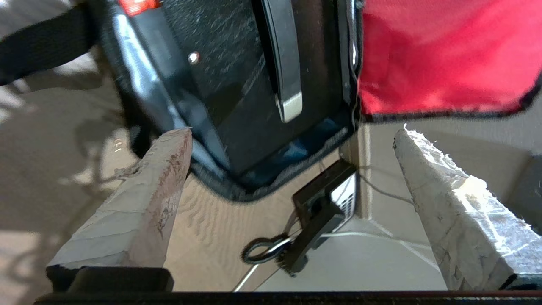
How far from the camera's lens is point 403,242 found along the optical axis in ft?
2.196

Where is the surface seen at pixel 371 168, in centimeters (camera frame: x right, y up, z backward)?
(22.0, -3.5, -59.8)

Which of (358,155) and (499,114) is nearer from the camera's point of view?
(499,114)

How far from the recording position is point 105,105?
32.8 cm

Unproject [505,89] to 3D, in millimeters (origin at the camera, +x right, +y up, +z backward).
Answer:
(246, 67, -282)

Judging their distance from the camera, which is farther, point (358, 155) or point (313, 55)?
point (358, 155)

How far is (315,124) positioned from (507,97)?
0.204m

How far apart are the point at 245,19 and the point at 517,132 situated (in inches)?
13.85

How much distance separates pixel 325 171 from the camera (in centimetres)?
66.6

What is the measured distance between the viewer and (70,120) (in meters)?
0.313

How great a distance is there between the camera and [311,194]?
2.060 feet

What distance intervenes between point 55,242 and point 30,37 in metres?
0.262

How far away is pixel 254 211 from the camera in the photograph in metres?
0.601

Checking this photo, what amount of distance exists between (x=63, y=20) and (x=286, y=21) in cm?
22.1

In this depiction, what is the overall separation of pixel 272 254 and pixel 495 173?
0.487 meters

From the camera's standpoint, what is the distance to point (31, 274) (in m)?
0.363

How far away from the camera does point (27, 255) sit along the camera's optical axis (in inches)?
13.76

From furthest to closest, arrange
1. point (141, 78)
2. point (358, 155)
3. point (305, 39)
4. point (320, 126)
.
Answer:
point (358, 155)
point (320, 126)
point (305, 39)
point (141, 78)

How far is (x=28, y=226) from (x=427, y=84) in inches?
19.98

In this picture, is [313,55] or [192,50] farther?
[313,55]

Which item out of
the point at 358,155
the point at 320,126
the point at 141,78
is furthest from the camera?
the point at 358,155

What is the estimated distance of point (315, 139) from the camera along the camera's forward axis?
13.24 inches

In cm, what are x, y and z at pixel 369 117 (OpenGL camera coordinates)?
(12.6, 4.6, -35.1)
